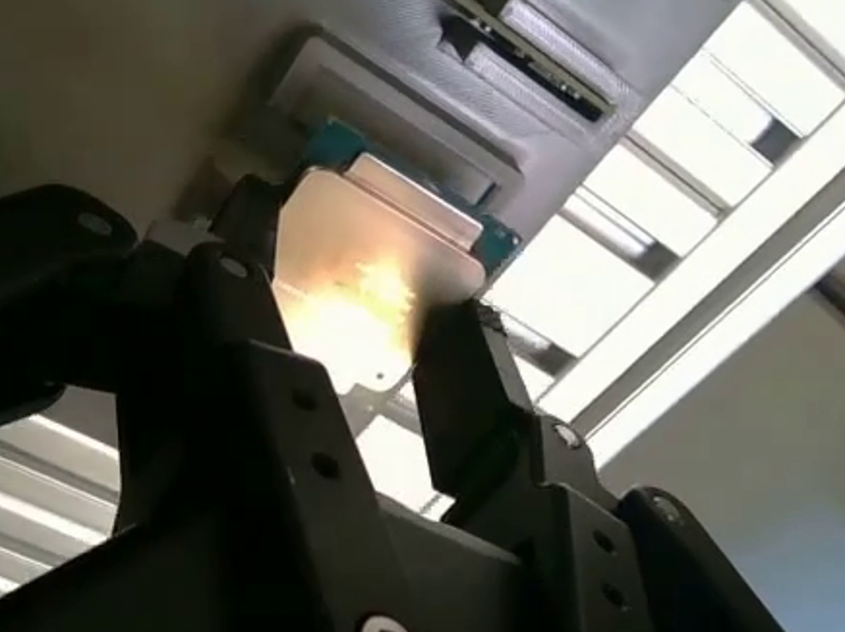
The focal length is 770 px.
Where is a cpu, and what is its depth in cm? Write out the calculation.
Location: (370, 258)
Opposite edges: (285, 201), (419, 315)
Size in pixels = sqrt((419 - 285)^2 + (315 - 201)^2) = 176 px
Real size ≈ 3.4 cm
Distance from the camera = focal length * real size / size in pixels = 770 * 3.4 / 176 = 14.9 cm
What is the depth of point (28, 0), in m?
0.16
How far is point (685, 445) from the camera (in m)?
1.33
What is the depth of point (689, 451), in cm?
133.9
